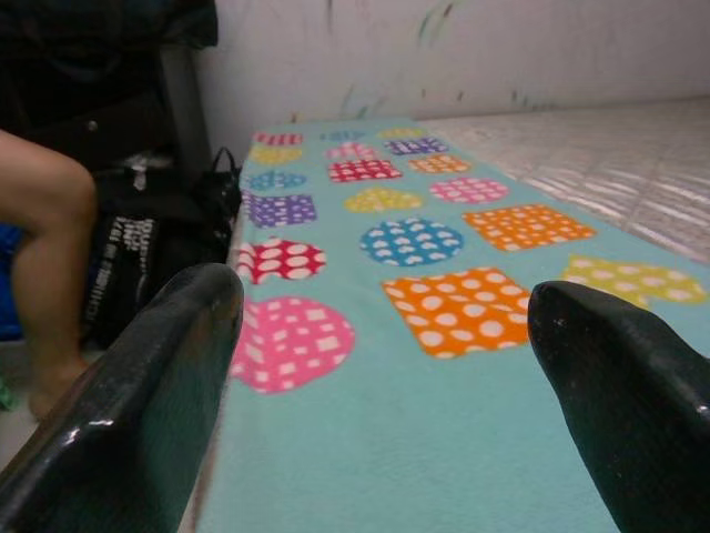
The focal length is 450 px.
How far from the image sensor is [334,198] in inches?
28.46

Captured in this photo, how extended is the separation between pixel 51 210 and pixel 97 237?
191 millimetres

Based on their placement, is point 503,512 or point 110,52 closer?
point 503,512

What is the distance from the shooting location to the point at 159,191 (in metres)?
1.005

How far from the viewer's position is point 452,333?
0.376 meters

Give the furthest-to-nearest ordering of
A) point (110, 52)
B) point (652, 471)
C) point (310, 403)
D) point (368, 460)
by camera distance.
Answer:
1. point (110, 52)
2. point (310, 403)
3. point (368, 460)
4. point (652, 471)

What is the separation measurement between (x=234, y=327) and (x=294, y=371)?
257 millimetres

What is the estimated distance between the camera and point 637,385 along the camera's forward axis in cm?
6.6

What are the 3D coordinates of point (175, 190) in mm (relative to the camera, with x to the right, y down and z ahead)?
(-406, -167, 1010)

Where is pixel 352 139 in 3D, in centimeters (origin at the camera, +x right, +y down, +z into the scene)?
(-1.3, -30.3, 109.0)

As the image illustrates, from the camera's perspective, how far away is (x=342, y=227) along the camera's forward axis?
24.03 inches

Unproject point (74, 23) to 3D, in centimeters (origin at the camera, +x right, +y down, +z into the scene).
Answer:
(-52.2, -44.6, 83.7)

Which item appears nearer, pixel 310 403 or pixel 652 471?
pixel 652 471

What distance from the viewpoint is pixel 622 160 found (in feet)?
2.771

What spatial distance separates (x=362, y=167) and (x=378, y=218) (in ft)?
0.891

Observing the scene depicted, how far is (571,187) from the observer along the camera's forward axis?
719 mm

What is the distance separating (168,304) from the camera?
0.076m

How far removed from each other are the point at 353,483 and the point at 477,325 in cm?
18.2

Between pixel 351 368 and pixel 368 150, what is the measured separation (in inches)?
28.69

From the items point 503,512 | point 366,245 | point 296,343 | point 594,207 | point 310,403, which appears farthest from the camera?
point 594,207

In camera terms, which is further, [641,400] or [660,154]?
[660,154]

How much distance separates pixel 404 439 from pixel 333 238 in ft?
1.110

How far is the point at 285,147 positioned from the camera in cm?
103.1
